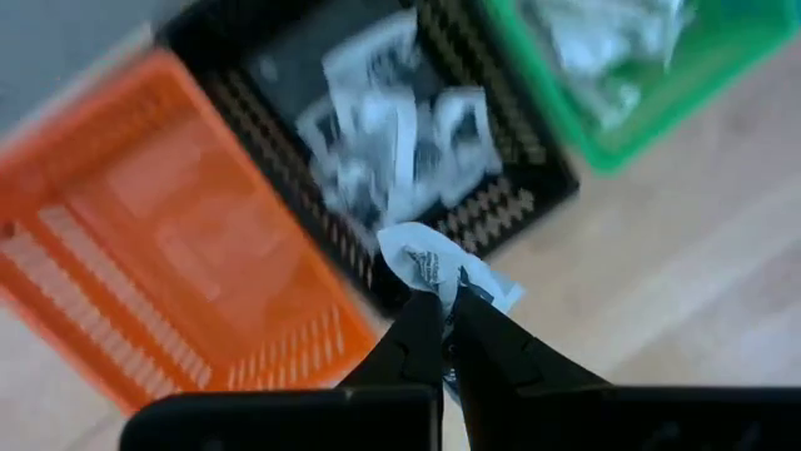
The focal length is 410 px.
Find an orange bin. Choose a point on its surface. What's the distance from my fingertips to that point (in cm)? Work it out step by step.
Where the fingertips would meet: at (441, 300), depth ≈ 11.0 cm
Orange bin: at (170, 281), depth ≈ 22.0 cm
Forward = object depth − fingertip depth = 22.0 − 11.0 = 11.0 cm
Right of the fingertips ≈ -13.7 cm
Down from the fingertips ≈ 0.9 cm
Distance = √(forward² + right² + down²) = √(11.0² + (-13.7)² + 0.9²) = 17.6 cm
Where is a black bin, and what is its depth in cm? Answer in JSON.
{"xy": [223, 30], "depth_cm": 16.4}
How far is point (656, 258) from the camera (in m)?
0.26
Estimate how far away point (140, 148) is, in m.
0.20
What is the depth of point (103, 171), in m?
0.20
